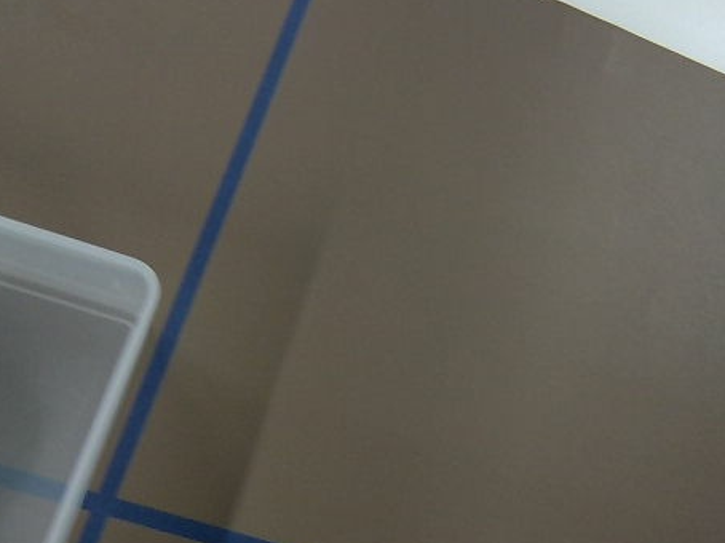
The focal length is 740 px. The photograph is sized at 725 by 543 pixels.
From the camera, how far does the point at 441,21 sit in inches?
19.44

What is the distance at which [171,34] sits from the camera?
452mm

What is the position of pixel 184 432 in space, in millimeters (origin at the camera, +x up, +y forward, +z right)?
(-88, 404, -97)

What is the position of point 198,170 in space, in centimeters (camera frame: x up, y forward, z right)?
(5.9, 43.7, -9.5)

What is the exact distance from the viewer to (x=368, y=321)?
0.44m

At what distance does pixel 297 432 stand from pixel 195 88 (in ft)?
0.69

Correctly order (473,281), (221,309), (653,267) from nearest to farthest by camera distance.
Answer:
1. (221,309)
2. (473,281)
3. (653,267)

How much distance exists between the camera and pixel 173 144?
1.435ft

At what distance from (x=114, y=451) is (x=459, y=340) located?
0.21 meters

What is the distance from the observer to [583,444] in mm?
452

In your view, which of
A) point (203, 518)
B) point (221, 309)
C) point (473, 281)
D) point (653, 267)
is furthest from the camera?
point (653, 267)

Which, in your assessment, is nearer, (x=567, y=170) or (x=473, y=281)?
(x=473, y=281)

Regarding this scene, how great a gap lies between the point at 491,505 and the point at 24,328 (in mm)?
280

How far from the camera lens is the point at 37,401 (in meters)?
0.39

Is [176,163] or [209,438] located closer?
[209,438]

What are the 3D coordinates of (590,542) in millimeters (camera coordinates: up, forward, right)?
(-163, 440, 137)

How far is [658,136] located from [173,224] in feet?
1.08

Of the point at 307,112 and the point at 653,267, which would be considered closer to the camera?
the point at 307,112

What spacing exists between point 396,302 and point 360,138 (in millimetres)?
105

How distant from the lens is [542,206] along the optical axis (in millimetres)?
481

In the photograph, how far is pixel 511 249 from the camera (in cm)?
47.0

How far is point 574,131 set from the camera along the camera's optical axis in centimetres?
49.8

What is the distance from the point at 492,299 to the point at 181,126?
8.41 inches
